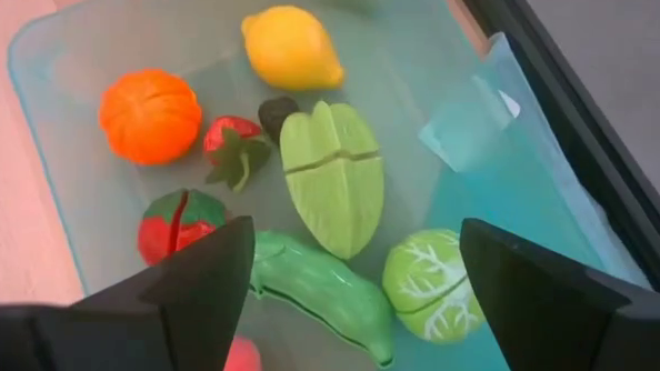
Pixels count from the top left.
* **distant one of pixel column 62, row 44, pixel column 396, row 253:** pixel column 62, row 44
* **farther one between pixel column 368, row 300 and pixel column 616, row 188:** pixel column 616, row 188
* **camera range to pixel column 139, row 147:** 0.181 meters
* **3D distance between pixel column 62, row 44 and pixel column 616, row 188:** 0.350 meters
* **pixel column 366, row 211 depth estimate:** 0.180 meters
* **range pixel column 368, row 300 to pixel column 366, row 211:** 0.043 meters
